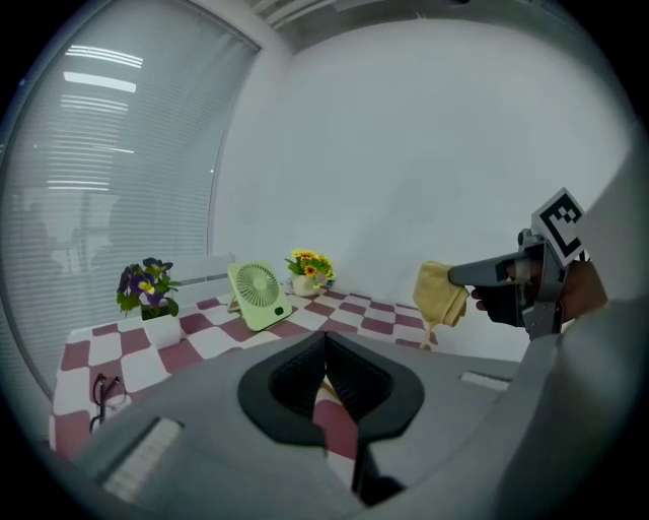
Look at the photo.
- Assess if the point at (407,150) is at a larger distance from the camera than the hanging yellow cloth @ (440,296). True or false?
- True
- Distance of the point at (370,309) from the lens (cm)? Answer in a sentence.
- Along the camera's viewing axis, the point at (370,309) is 47.1 cm out.
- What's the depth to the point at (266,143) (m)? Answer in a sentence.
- The distance between the lens and the point at (266,143) is 0.780 m.
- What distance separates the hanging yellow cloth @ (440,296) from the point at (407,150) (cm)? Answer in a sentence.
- A straight line from the hanging yellow cloth @ (440,296) to the point at (407,150) would be 56.5 cm long.
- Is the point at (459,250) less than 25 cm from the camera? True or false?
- False
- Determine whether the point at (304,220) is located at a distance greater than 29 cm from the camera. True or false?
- True
